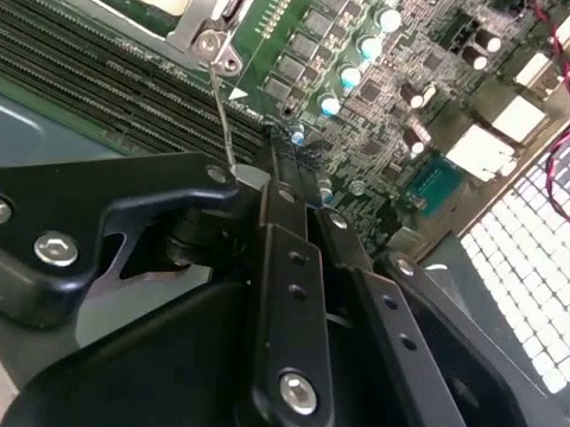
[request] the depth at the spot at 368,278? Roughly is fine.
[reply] I'd say 10 cm.
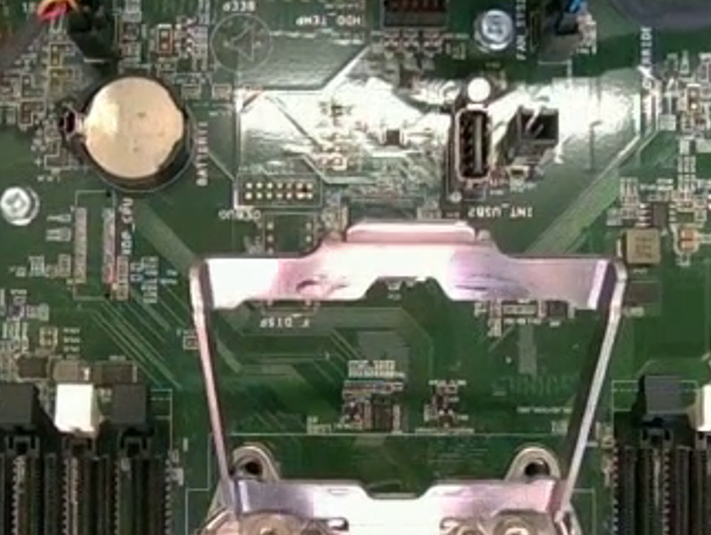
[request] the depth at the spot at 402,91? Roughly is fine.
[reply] I'd say 18 cm.
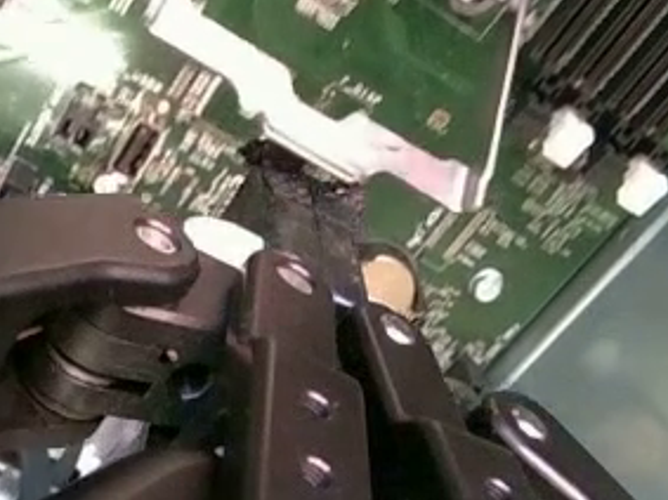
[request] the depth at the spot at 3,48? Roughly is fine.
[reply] I'd say 19 cm.
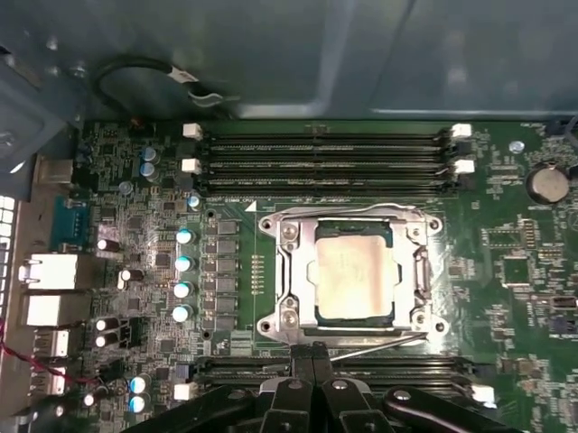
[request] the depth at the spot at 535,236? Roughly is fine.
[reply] I'd say 20 cm.
